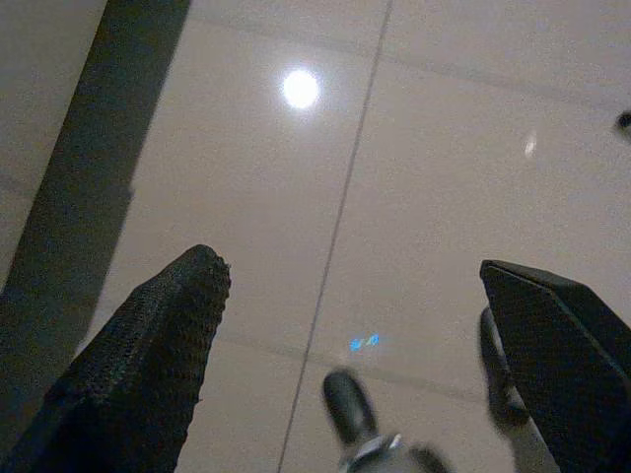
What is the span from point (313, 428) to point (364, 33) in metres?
0.749

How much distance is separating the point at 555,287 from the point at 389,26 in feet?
2.781

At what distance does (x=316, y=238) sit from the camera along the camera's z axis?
0.741 m

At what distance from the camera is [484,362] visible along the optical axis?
0.699m

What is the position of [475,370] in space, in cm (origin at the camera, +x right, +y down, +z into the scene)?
(27.1, 23.5, 69.6)

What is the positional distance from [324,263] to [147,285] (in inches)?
25.76

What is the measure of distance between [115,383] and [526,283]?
80mm

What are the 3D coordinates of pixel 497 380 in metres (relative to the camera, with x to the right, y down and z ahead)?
(0.306, 0.251, 0.689)

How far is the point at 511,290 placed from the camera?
0.303ft

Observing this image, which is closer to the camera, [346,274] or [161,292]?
[161,292]

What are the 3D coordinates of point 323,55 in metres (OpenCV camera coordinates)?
(0.009, -0.356, 0.796)

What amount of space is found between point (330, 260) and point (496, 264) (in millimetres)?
636

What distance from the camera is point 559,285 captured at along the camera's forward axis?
0.258 feet

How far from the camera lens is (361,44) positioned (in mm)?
798

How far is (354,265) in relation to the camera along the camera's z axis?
2.402 feet

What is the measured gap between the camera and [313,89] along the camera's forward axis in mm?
784

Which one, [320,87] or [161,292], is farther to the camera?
[320,87]

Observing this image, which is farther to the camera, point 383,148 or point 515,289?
point 383,148

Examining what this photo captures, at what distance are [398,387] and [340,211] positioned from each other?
32.8 centimetres

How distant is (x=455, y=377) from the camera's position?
69.5 centimetres

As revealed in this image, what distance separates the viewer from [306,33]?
0.804 meters
